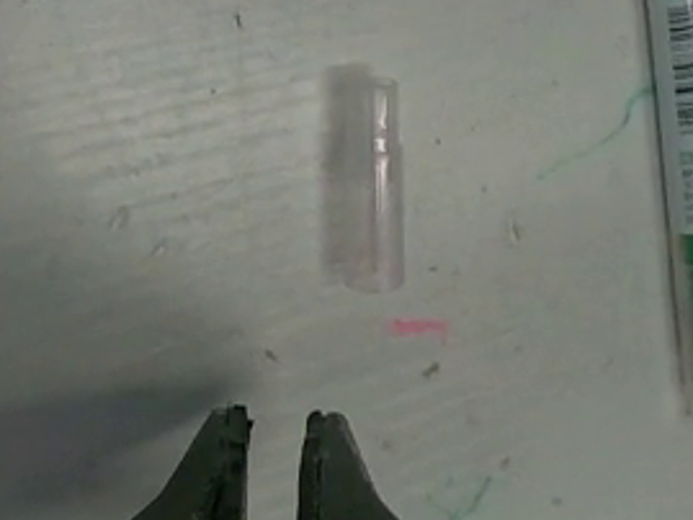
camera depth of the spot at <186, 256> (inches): 6
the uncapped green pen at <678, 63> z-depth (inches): 7
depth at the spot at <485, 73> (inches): 7
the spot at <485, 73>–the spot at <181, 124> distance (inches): 2
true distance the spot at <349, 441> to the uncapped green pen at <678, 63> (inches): 4
